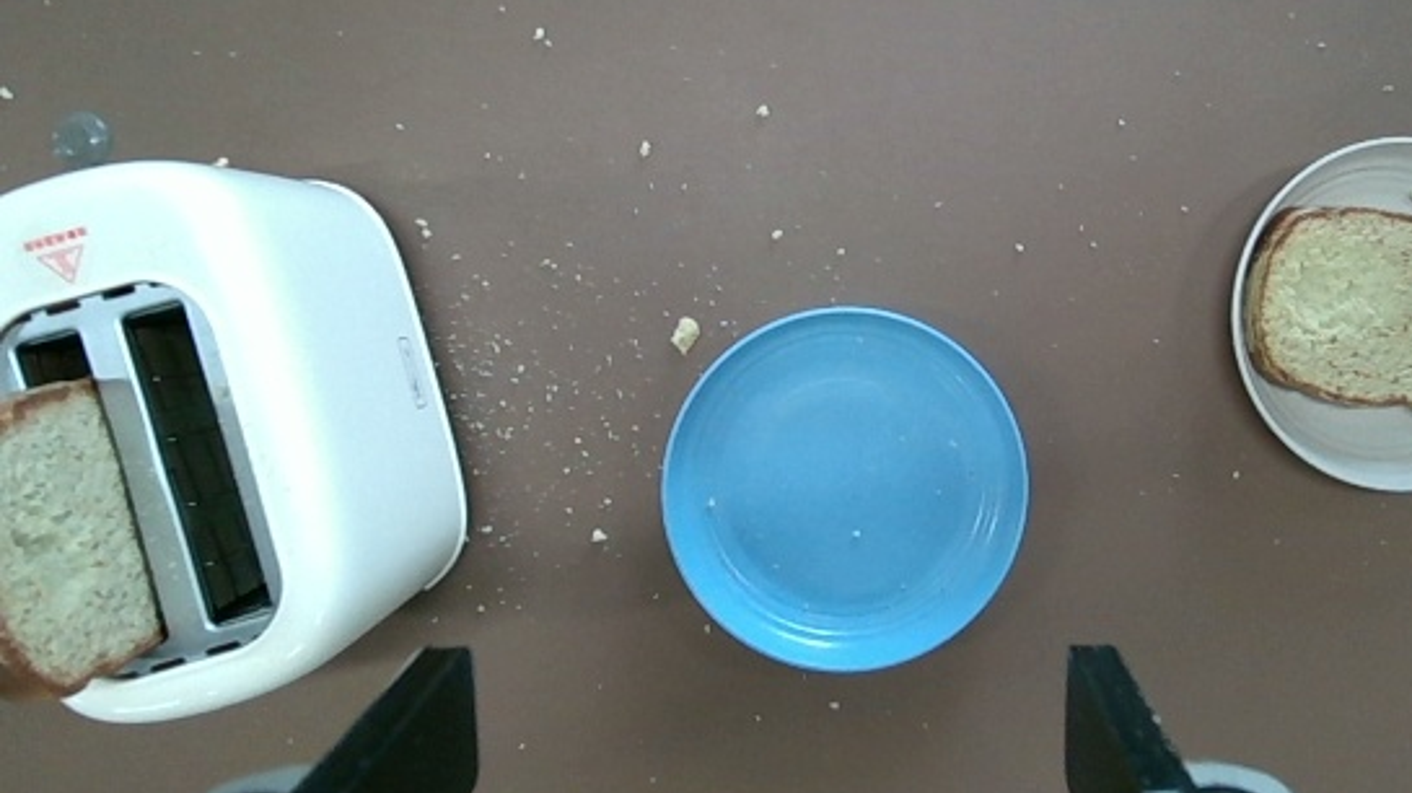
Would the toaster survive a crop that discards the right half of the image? yes
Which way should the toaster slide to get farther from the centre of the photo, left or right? left
